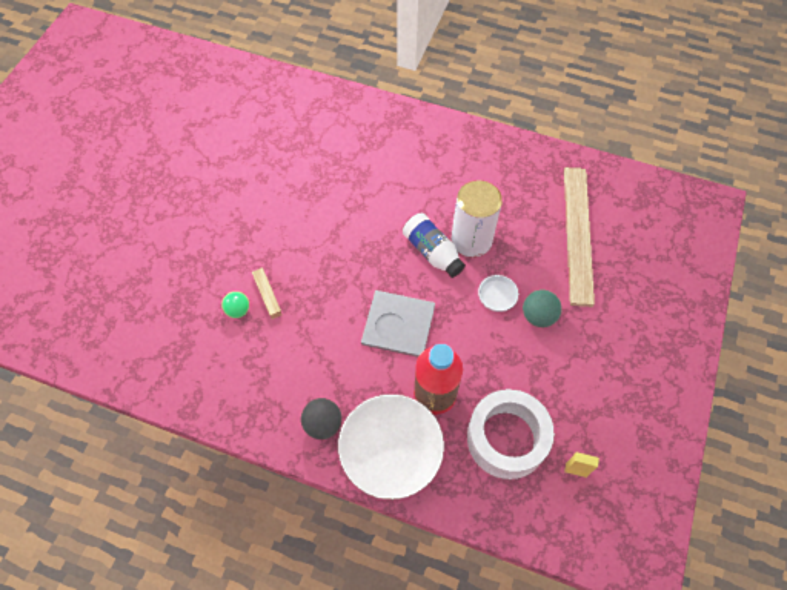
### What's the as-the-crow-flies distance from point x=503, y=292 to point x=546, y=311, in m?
0.09

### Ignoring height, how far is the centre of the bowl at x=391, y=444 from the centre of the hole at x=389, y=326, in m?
0.19

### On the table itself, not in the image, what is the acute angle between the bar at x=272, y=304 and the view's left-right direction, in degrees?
65

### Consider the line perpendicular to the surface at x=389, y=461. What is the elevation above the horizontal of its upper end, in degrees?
90

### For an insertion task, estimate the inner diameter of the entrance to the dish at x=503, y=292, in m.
0.06

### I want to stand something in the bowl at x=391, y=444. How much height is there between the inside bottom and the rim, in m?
0.05

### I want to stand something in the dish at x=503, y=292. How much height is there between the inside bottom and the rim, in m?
0.01

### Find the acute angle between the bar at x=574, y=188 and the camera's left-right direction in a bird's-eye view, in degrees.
86

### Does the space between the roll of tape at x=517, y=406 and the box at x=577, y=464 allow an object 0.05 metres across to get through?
no

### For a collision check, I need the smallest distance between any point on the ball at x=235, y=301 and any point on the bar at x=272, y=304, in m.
0.02

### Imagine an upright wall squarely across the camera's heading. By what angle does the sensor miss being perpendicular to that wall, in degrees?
27

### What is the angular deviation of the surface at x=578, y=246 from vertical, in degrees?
90

